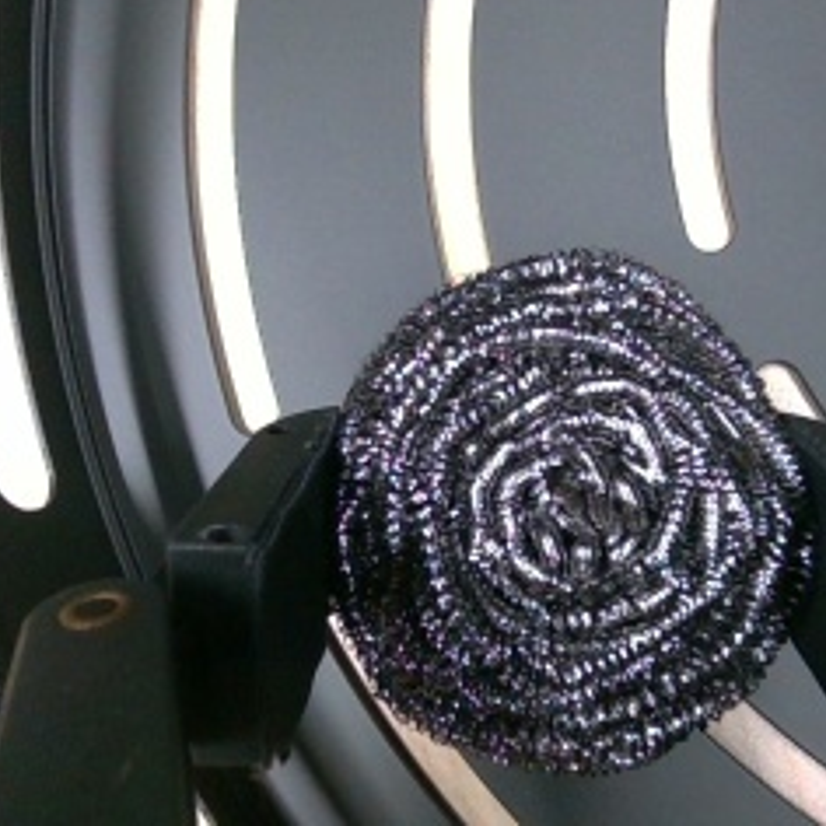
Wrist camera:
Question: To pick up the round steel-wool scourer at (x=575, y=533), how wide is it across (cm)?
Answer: 4.6 cm

